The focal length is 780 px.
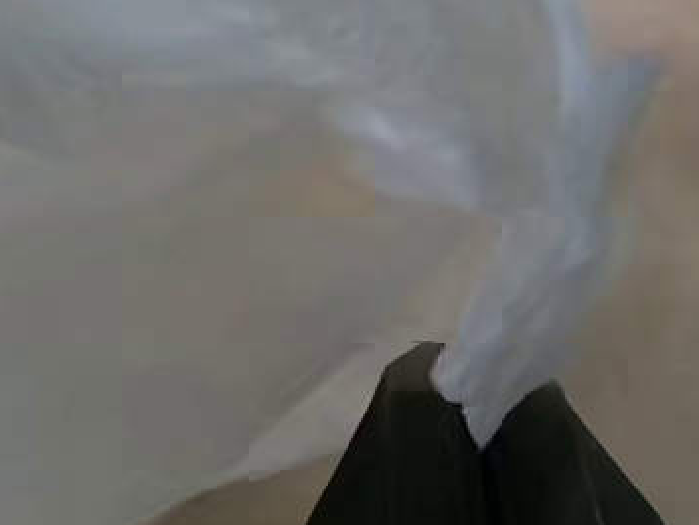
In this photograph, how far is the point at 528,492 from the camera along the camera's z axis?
2.51 inches

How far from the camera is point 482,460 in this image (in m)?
0.07

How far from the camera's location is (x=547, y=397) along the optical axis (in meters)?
0.07

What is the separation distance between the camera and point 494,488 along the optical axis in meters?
0.07

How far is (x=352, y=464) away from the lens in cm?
6.9
